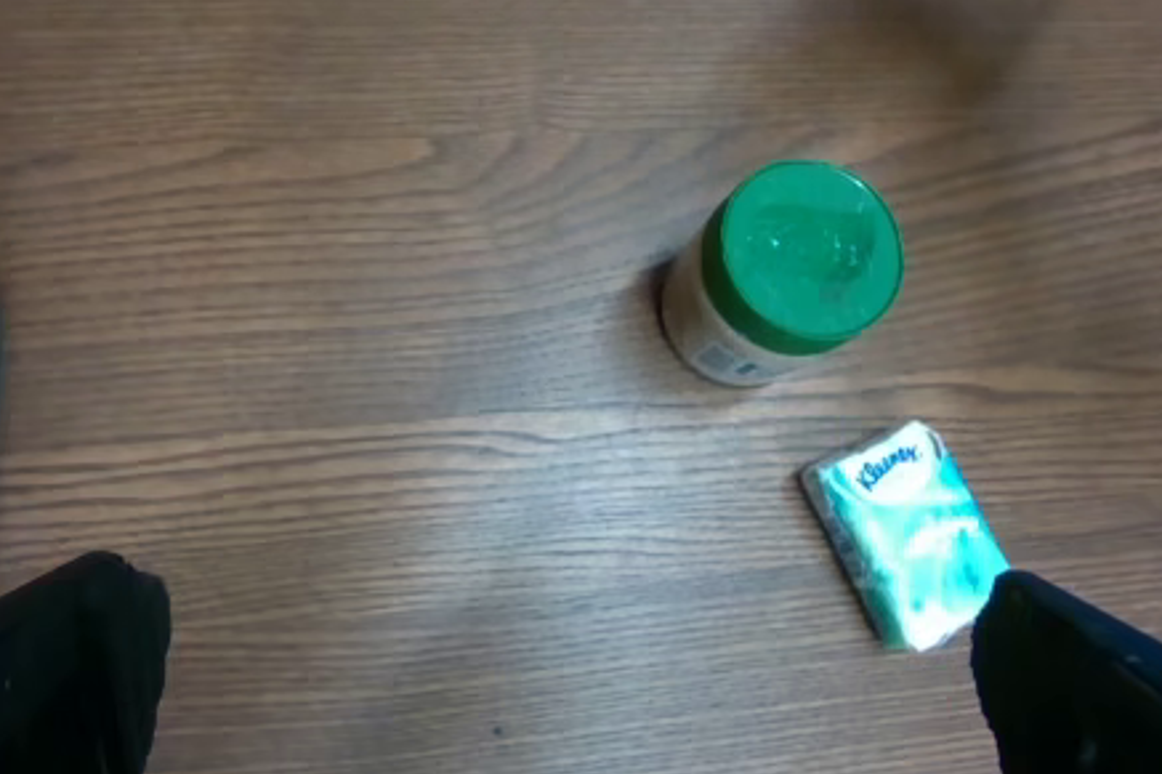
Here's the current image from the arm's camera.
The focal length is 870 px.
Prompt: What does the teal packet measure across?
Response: 55 millimeters

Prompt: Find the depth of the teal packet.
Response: 328 millimeters

